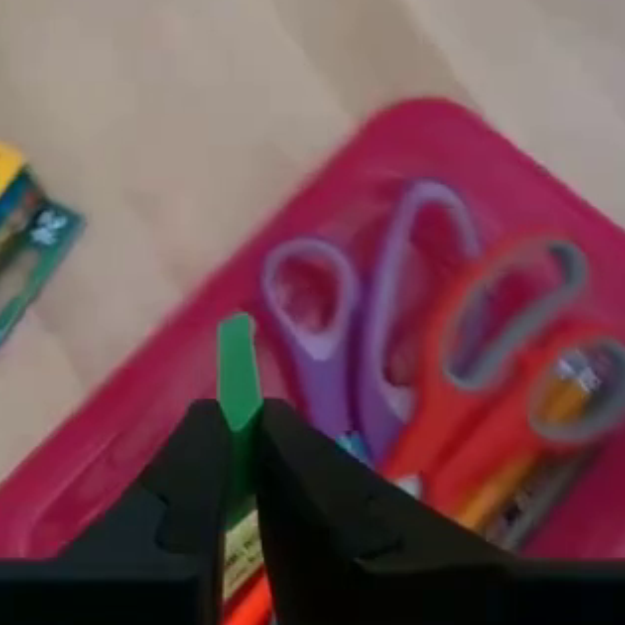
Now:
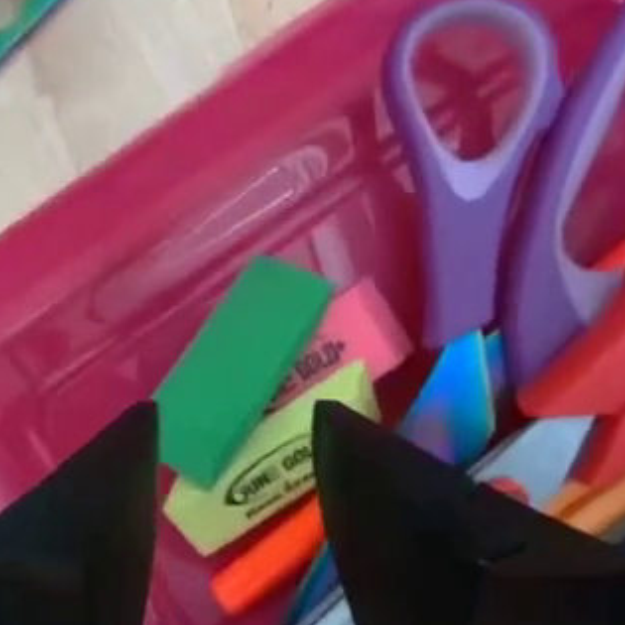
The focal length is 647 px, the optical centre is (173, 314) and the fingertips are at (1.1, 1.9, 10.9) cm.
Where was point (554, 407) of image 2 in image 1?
[394, 473]
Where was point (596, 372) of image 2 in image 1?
[410, 450]
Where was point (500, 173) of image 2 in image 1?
[336, 342]
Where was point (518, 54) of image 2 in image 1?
[332, 267]
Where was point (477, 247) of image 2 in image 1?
[331, 391]
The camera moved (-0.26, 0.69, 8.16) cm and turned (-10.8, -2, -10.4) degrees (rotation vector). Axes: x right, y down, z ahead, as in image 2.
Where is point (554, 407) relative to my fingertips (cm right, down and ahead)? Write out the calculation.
Match in image 1: (394, 473)
Lens distortion: small
With the camera's turn undone = (394, 473) rotated by (10.8, 2, 10.4) degrees = (391, 388)
Parallax in x = 391 - 554 = -163 px
Pixels from centre = 391 - 173 = 218 px
Depth = (focal length × move right - pixels from centre × move ahead) / parallax = (647 × (-0.26) - 218 × 8.16) / (-163) = (-168.22 - 1778.88) / (-163) = -1947.1 / (-163) = 11.9 cm
Right of the camera ≈ 7.1 cm
Down from the camera ≈ 1.8 cm
From the fingertips = (right, down, depth) - fingertips = (7.1, 1.8, 11.9) - (1.1, 1.9, 10.9) = (6.0, -0.1, 1.0) cm
Would closing now pinch that exact spot? no
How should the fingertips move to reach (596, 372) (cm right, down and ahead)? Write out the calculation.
Match in image 1: (410, 450)
Lens distortion: small
With the camera's turn undone = (410, 450) rotated by (10.8, 2, 10.4) degrees = (412, 369)
Parallax in x = 412 - 596 = -184 px
Pixels from centre = 412 - 173 = 239 px
Depth = (focal length × move right - pixels from centre × move ahead) / parallax = (647 × (-0.26) - 239 × 8.16) / (-184) = (-168.22 - 1950.24) / (-184) = -2118.46 / (-184) = 11.5 cm
Right of the camera = (x - centre x) × depth / focal length = (596 - 173) × 11.5 / 647 = 7.5 cm
Down from the camera = (y - centre y) × depth / focal length = (372 - 314) × 11.5 / 647 = 1.0 cm
From the fingertips = (right, down, depth) - fingertips = (7.5, 1.0, 11.5) - (1.1, 1.9, 10.9) = (6.4, -0.9, 0.6) cm
Would closing now pinch that exact spot? no
